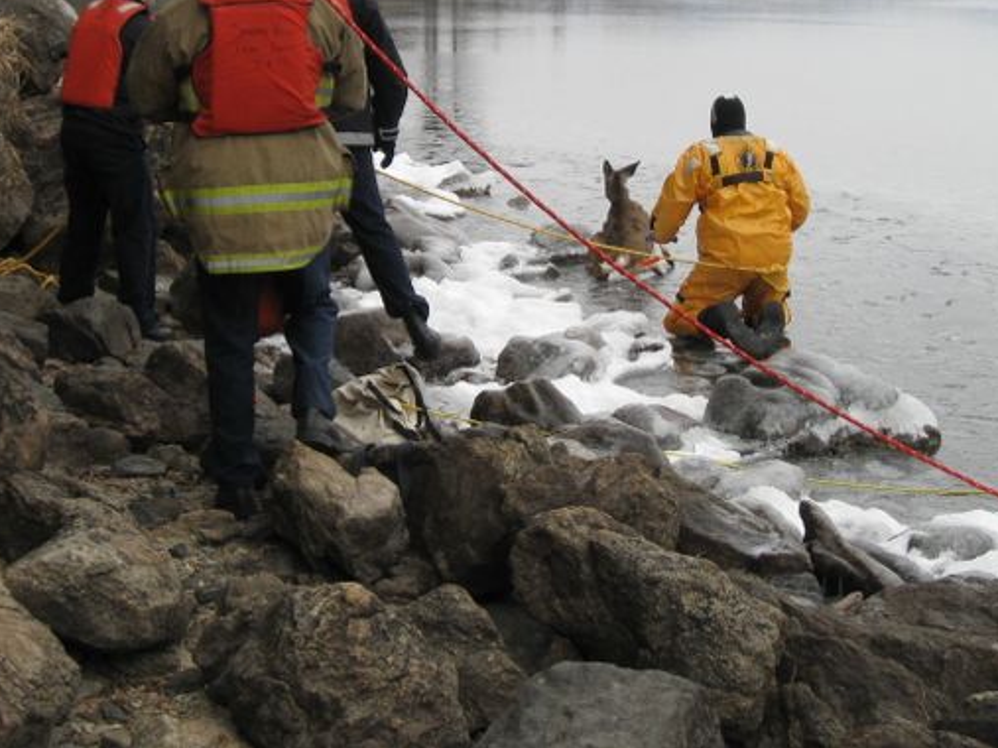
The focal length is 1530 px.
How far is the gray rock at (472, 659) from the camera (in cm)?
374.8
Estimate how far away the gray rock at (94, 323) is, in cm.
622.3
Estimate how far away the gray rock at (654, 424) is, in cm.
671.1
